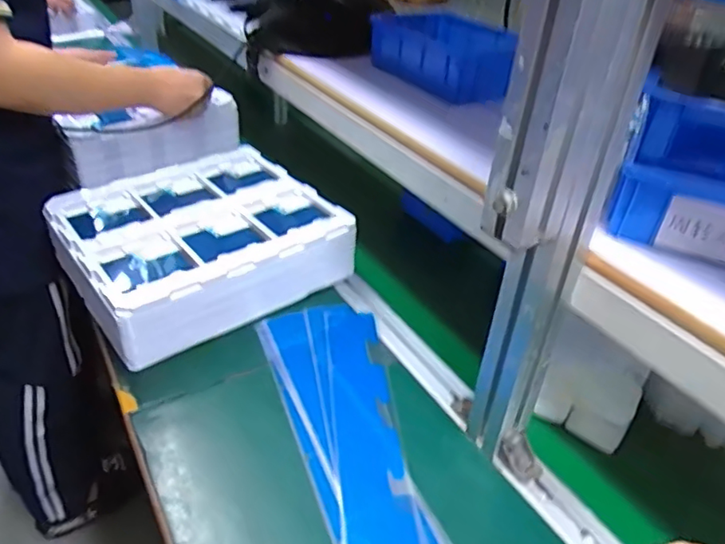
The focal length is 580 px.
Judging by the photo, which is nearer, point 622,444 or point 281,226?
point 622,444

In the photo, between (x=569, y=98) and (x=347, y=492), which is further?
(x=347, y=492)

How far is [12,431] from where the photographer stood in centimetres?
107.7

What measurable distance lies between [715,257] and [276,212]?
0.496 metres

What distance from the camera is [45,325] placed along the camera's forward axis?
94.5 centimetres

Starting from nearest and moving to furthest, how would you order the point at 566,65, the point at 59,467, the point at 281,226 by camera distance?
the point at 566,65
the point at 281,226
the point at 59,467

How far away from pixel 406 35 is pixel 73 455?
3.311 feet

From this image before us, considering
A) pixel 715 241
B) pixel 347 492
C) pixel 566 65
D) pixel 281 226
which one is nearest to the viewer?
pixel 566 65

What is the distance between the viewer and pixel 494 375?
537mm

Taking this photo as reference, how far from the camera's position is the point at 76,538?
1.224 m

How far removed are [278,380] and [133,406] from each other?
0.512 feet

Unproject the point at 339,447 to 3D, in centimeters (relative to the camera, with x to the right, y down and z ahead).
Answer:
(-2.3, 17.2, 56.6)

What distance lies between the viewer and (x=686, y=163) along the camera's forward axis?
0.595m

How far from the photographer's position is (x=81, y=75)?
31.72 inches

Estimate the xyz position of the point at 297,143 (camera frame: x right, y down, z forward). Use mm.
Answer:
(-168, -329, 1467)

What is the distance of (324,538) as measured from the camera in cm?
48.9

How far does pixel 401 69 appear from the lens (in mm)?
769

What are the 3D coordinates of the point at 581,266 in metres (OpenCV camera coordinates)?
(0.171, -0.004, 0.469)

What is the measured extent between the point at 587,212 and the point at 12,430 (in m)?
1.118

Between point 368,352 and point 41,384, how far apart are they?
64.5 centimetres

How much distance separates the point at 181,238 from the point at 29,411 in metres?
0.554

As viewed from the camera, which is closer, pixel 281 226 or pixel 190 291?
pixel 190 291

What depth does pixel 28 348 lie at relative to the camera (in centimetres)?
97.5
